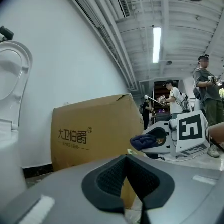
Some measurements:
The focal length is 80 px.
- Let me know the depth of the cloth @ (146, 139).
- ~20.3cm
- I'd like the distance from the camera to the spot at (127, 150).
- ~30.6cm
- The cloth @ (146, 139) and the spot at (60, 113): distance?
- ~68.0cm
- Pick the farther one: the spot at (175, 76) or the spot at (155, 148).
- the spot at (175, 76)
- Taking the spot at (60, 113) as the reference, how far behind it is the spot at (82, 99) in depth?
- ~49.7cm
